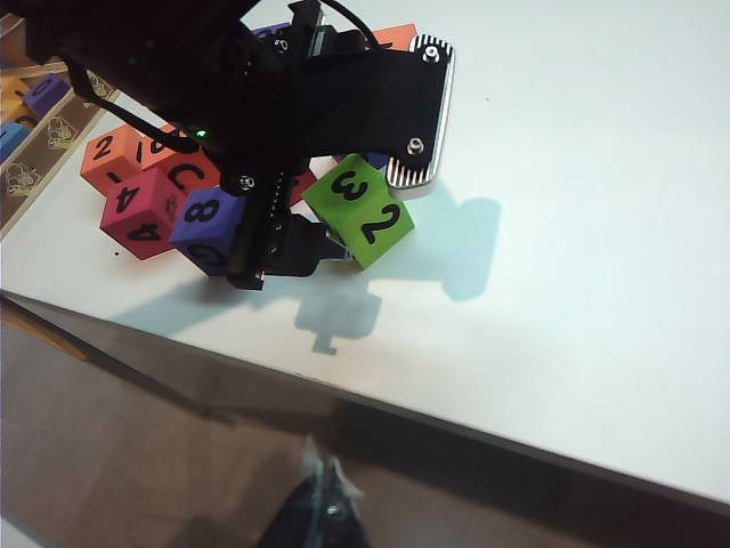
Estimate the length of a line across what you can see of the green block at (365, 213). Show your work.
True span ≈ 6.7 cm
Endpoints: (330, 171), (392, 245)
Apparent span = √((392 - 330)² + (245 - 171)²) = 97 px
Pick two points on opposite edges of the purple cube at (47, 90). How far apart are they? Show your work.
True span ≈ 5.1 cm
Endpoints: (31, 108), (60, 78)
Apparent span = √((60 - 31)² + (108 - 78)²) = 42 px
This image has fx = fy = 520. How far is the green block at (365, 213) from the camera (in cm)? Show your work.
Depth = focal length × true span / apparent span = 520 × 6.7 / 97 = 35.9 cm
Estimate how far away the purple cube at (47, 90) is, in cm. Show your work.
Depth = focal length × true span / apparent span = 520 × 5.1 / 42 = 63.1 cm
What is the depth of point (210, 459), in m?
1.222
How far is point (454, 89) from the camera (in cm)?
44.2
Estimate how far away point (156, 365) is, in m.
1.447
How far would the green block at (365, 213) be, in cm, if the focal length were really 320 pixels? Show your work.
Depth = focal length × true span / apparent span = 320 × 6.7 / 97 = 22.1 cm
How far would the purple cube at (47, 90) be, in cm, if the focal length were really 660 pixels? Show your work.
Depth = focal length × true span / apparent span = 660 × 5.1 / 42 = 80.1 cm
